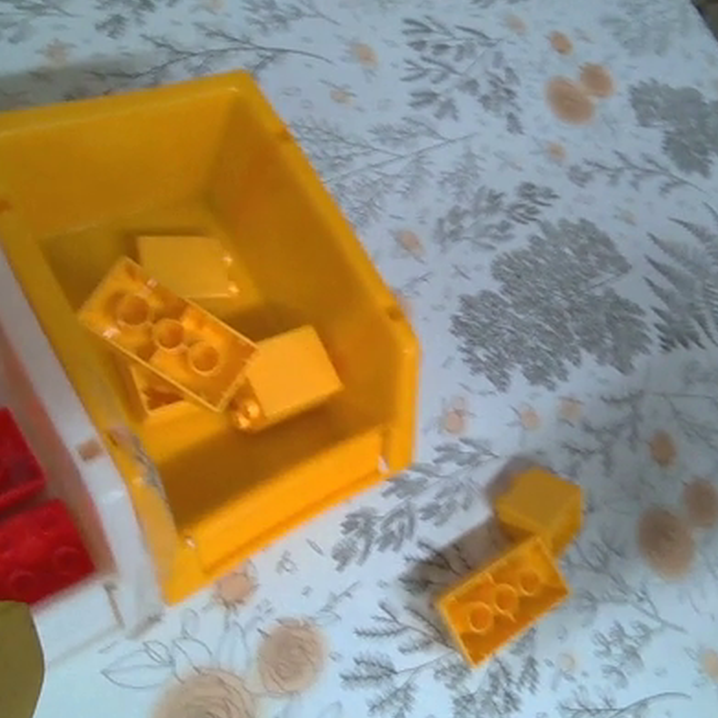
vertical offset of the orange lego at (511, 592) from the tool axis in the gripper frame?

down by 16.3 cm

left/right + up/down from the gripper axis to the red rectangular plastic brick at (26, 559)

left by 12.8 cm and down by 10.0 cm

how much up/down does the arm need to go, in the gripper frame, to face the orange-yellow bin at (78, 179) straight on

up by 1.5 cm

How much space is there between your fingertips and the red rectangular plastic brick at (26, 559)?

roughly 20.7 cm

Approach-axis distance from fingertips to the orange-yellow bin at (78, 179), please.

roughly 22.4 cm

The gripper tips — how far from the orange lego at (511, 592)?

roughly 25.0 cm

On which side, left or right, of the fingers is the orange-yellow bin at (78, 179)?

left

